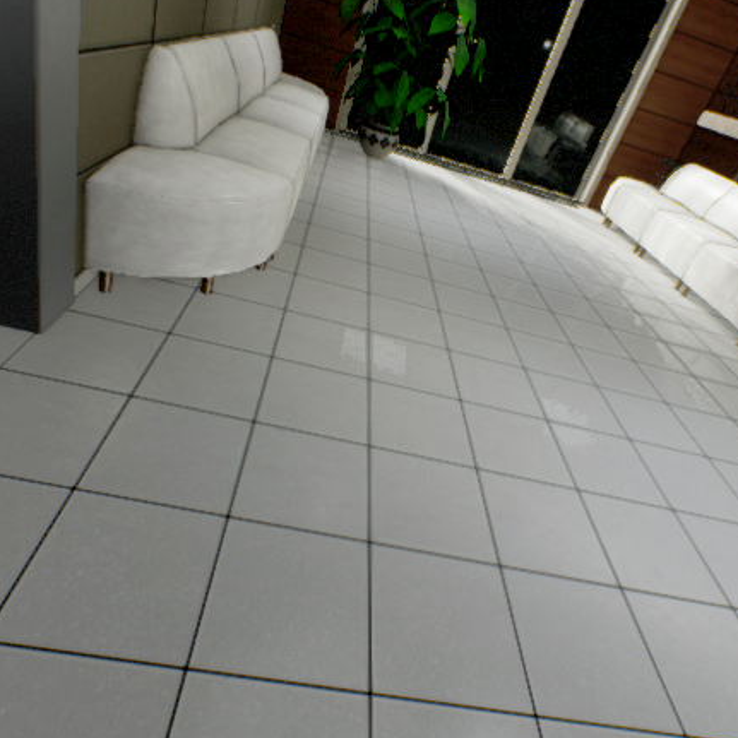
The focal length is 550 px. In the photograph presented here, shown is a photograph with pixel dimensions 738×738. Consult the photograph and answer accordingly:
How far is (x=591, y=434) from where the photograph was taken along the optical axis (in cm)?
299

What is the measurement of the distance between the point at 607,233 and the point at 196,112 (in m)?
5.89

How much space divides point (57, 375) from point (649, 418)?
3154mm

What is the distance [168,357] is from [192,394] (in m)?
0.28

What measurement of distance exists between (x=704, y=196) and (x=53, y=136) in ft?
23.1

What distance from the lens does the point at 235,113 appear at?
4.07 m

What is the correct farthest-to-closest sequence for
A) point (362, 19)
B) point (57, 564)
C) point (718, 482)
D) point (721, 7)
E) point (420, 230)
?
1. point (721, 7)
2. point (362, 19)
3. point (420, 230)
4. point (718, 482)
5. point (57, 564)

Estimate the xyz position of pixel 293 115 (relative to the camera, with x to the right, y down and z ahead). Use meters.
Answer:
(-0.65, -2.21, 4.62)

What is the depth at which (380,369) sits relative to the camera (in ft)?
9.61

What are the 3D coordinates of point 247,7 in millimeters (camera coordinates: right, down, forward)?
(-1095, -3271, 4751)

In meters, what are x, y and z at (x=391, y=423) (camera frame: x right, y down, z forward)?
(0.11, 0.25, 2.57)

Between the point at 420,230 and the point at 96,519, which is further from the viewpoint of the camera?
the point at 420,230

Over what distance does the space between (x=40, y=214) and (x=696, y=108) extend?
340 inches

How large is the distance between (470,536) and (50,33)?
92.2 inches

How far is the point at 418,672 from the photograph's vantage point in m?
1.67

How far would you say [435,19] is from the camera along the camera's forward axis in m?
5.90

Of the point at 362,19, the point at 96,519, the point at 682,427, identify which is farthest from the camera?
the point at 362,19

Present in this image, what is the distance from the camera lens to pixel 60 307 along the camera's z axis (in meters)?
2.50

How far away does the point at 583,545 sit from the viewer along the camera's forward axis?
2.28m

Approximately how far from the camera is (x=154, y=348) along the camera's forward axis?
2.54 metres

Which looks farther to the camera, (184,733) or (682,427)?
(682,427)

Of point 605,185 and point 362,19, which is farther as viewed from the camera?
point 605,185

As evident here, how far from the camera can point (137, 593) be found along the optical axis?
163 cm
